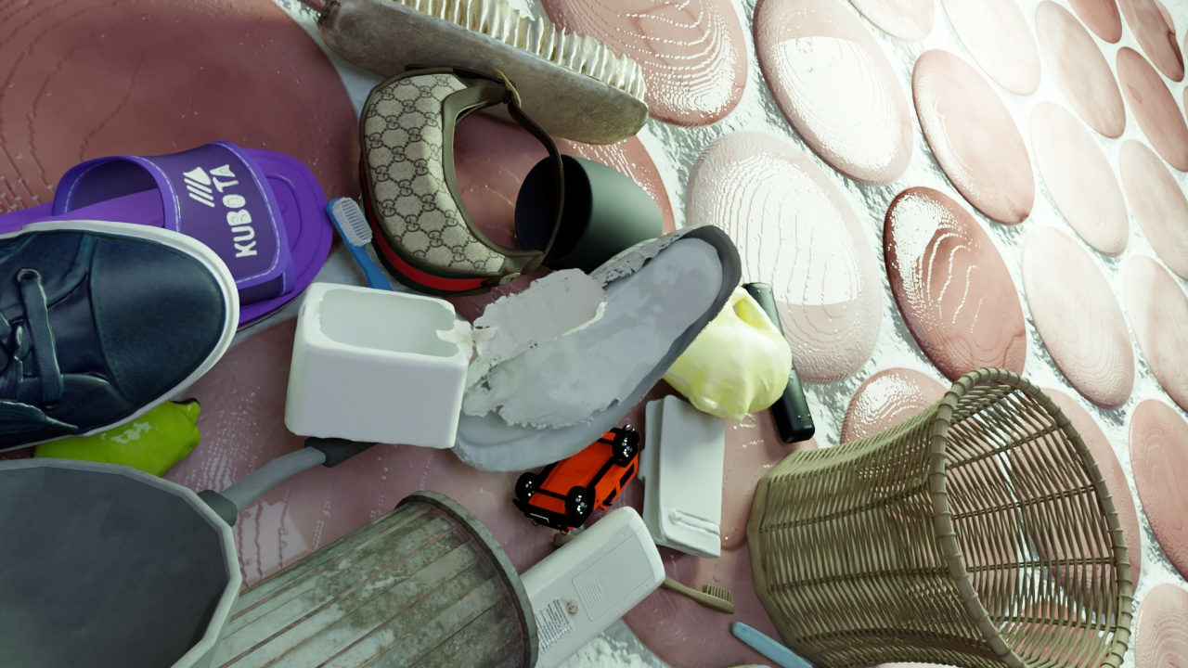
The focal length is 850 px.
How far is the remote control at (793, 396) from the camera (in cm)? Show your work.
Edges: (749, 282), (800, 442)
Physical size across the view ≈ 15.2 cm
Size in pixels = sqrt((800 - 749)^2 + (442 - 282)^2) = 168 px
Depth = focal length * physical size / size in pixels = 850 * 15.2 / 168 = 76.9 cm
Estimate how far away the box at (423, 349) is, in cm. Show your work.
Edges: (295, 329), (602, 315)
Physical size across the view ≈ 18.2 cm
Size in pixels = sqrt((602 - 295)^2 + (329 - 315)^2) = 307 px
Depth = focal length * physical size / size in pixels = 850 * 18.2 / 307 = 50.4 cm
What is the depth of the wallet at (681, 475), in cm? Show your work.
Edges: (684, 401), (678, 551)
Physical size across the view ≈ 11.6 cm
Size in pixels = sqrt((684 - 678)^2 + (551 - 401)^2) = 150 px
Depth = focal length * physical size / size in pixels = 850 * 11.6 / 150 = 65.7 cm
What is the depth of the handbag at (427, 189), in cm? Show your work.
Edges: (460, 68), (460, 295)
Physical size across the view ≈ 15.8 cm
Size in pixels = 295 - 68 = 227 px
Depth = focal length * physical size / size in pixels = 850 * 15.8 / 227 = 59.2 cm
